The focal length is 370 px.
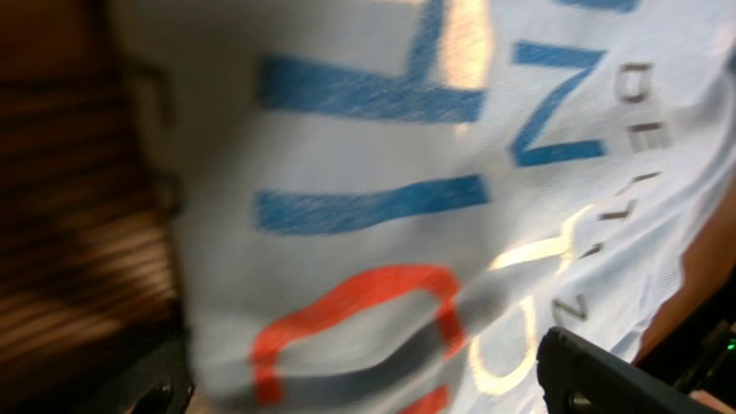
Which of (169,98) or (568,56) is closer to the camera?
(169,98)

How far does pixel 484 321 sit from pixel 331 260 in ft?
0.28

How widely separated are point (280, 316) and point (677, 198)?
0.823 feet

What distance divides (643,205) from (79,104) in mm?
246

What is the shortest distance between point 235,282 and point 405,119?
0.205 feet

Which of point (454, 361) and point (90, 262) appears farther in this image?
point (454, 361)

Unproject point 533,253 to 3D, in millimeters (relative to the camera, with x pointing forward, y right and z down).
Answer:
(160, 70, 20)

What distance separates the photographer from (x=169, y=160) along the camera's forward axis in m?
0.08

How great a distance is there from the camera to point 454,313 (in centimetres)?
14.7

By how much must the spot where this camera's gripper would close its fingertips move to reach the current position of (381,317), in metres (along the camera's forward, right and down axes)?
(0.030, 0.005, 0.003)

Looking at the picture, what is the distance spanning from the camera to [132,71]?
0.221 ft

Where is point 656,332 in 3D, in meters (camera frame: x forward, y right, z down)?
(0.327, 0.254, 0.111)

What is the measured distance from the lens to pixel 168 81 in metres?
0.07

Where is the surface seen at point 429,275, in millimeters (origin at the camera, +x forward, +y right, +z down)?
(130, 21, 24)

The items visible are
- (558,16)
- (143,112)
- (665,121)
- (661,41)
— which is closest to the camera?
(143,112)

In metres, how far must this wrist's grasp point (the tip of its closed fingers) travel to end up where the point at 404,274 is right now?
0.03

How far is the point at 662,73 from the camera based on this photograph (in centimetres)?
16.5

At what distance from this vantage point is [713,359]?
34.0 centimetres

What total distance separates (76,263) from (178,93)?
0.134ft

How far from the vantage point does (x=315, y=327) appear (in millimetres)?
114

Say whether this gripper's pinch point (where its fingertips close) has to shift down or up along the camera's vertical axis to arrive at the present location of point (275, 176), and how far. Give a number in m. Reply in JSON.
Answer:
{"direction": "up", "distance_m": 0.041}

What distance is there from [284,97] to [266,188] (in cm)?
2.2

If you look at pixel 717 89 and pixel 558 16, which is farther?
pixel 717 89

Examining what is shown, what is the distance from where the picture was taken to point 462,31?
10.1 centimetres

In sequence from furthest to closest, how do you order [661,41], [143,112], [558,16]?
1. [661,41]
2. [558,16]
3. [143,112]

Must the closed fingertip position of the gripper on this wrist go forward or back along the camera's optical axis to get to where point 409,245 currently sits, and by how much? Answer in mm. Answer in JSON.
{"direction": "forward", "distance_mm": 25}

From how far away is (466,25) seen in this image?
100 mm
